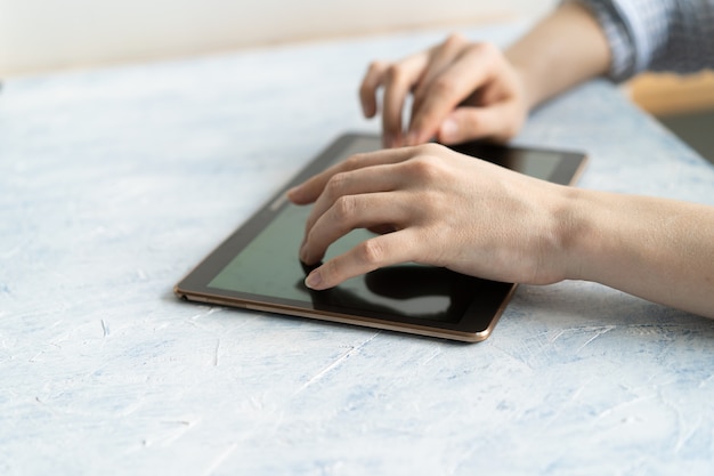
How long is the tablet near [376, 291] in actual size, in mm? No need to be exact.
260 mm.

